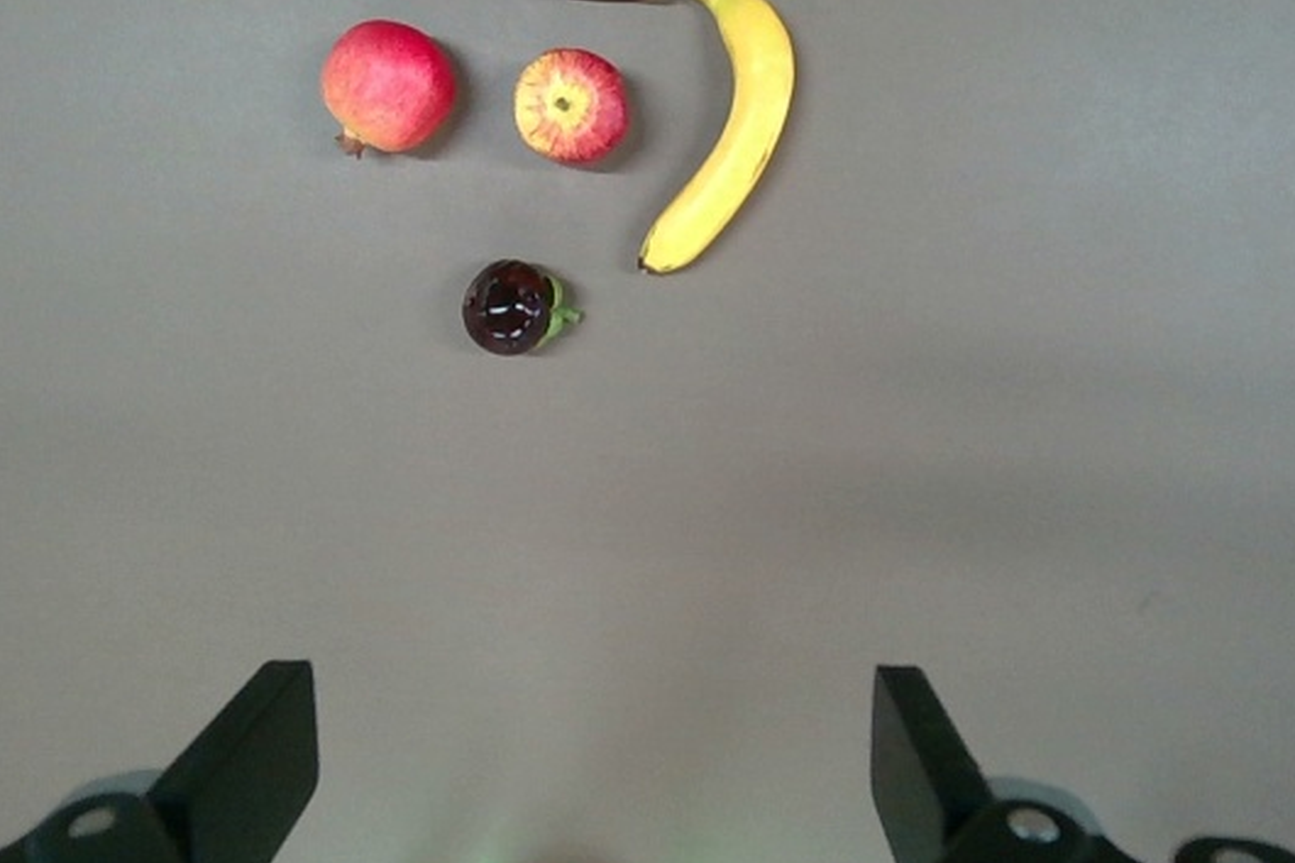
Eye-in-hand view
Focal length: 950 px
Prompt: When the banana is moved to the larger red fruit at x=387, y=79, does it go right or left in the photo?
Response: left

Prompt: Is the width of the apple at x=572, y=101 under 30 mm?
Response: no

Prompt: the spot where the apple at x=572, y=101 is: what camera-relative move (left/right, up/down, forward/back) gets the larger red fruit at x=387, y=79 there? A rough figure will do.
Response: 111 mm to the right, 14 mm down, 0 mm back

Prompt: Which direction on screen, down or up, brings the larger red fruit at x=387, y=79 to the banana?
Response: down

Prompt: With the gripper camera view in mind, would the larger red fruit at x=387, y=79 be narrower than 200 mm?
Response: yes

